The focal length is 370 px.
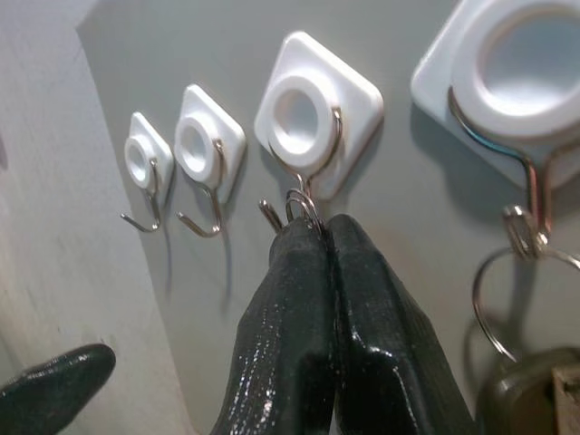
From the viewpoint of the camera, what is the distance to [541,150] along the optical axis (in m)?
0.077

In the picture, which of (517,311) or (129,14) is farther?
(129,14)

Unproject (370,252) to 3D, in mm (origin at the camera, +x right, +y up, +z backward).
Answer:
(17, -9, -79)

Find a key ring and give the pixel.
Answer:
(304,206)

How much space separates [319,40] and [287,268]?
0.076m

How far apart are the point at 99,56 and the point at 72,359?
173 mm

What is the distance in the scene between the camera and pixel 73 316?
484 mm

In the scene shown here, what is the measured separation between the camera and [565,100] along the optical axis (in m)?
0.069

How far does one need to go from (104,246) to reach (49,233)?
0.651 feet

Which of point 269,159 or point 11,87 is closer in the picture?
point 269,159

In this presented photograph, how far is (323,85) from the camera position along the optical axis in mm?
108

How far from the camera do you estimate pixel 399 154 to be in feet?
0.342

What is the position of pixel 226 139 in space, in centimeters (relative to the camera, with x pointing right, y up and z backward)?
(-2.6, 3.0, -14.8)

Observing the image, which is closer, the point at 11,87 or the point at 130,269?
the point at 130,269

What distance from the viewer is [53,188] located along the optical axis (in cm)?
39.3

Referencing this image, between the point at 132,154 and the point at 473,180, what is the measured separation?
0.583ft

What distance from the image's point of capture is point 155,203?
0.703 feet

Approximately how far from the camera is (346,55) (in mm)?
105
